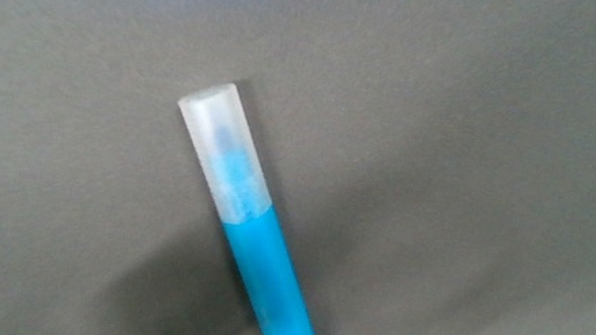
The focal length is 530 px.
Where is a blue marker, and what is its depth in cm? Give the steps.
Position in the image: (212, 112)
Edge pixels: (244, 282), (292, 266)
Size in the image = √((292 - 244)² + (282 - 266)²) = 51 px
True size ≈ 1.5 cm
Distance from the camera = focal length · true size / size in the image = 530 · 1.5 / 51 = 15.6 cm
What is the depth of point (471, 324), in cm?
19.1
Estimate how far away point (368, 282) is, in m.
0.177
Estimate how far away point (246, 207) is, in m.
0.151
